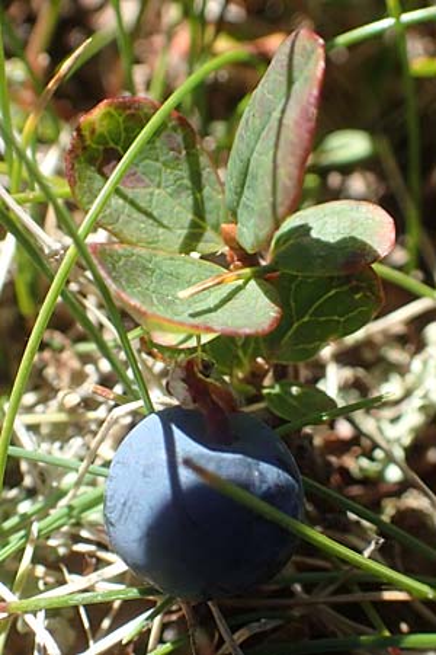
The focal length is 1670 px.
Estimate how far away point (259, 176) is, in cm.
7.6
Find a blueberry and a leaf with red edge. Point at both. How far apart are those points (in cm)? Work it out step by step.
Blueberry: at (195, 511), depth: about 7.1 cm
Leaf with red edge: at (275, 140), depth: about 7.4 cm
Offset across the image: about 1.6 cm
Depth offset = 7.4 - 7.1 = 0.3 cm
Total distance = sqrt(offset across the image^2 + depth offset^2) = sqrt(1.6^2 + 0.3^2) = 1.6 cm
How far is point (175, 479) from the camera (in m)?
0.072
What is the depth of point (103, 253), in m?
0.074
